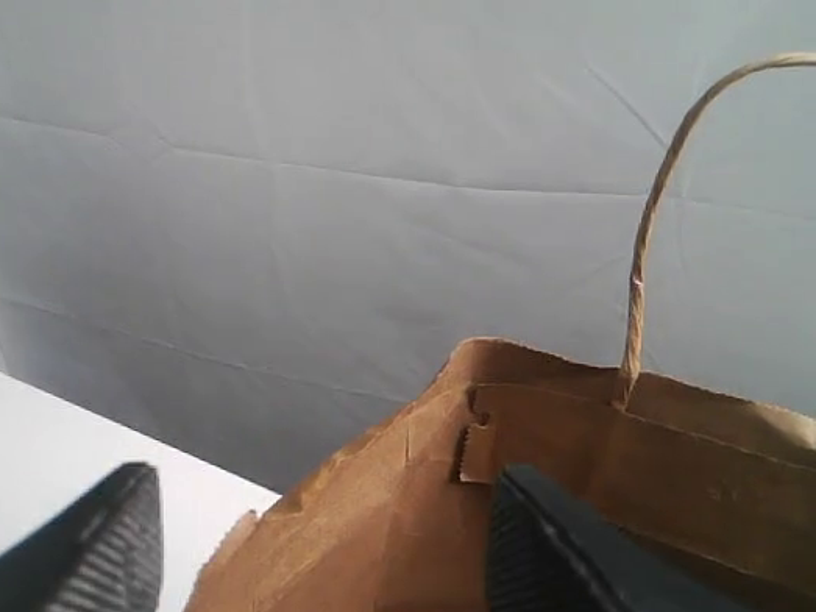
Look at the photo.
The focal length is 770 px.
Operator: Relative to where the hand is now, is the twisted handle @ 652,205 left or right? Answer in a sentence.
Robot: Aligning the TCP with the twisted handle @ 652,205 requires a shift to the right.
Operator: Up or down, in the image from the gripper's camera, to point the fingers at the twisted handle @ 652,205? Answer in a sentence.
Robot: For the fingers to point right at the twisted handle @ 652,205, the wrist-cam view says move up.
